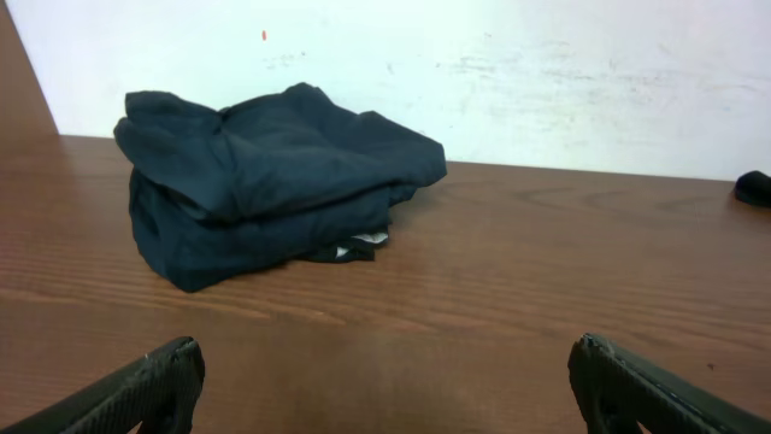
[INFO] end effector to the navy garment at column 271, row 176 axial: 8 inches.
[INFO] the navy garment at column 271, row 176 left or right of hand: Left.
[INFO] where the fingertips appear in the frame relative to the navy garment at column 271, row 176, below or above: Below.
